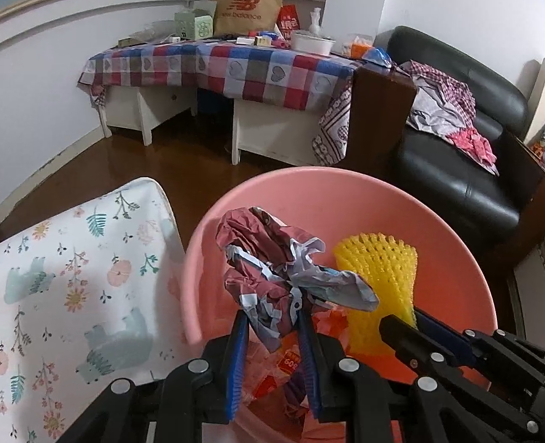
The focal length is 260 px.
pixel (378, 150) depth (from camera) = 0.761 m
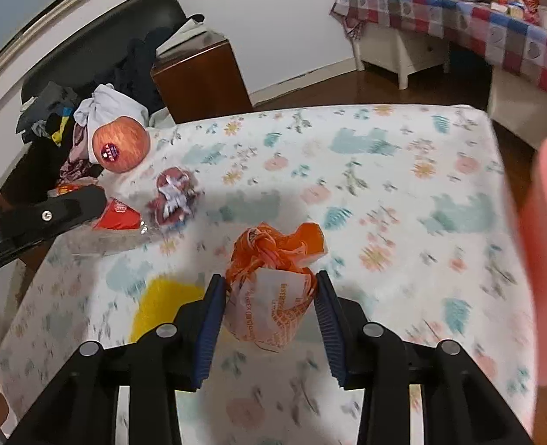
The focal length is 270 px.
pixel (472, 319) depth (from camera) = 0.124 m
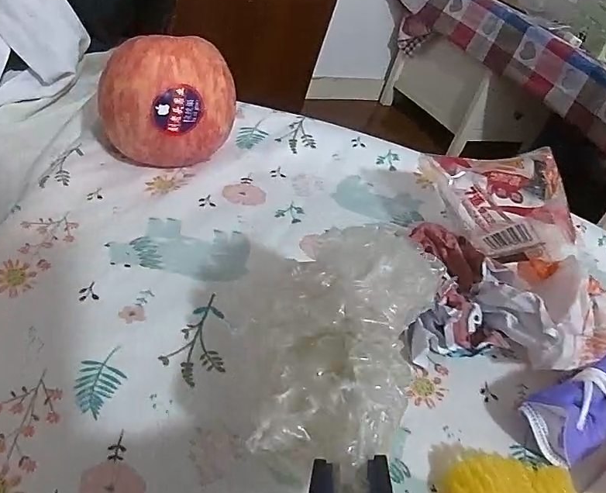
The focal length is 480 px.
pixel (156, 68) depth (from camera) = 0.224 m
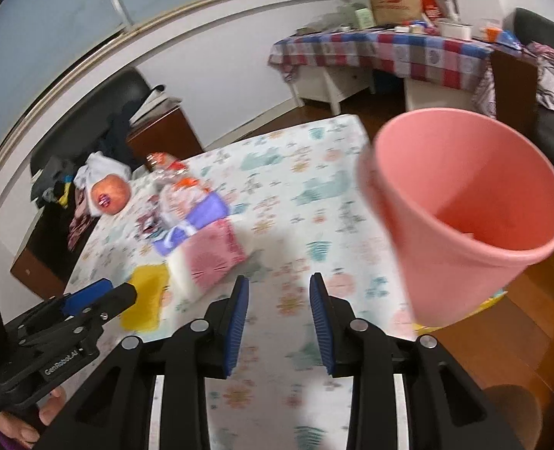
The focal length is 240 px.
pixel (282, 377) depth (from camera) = 0.142 m
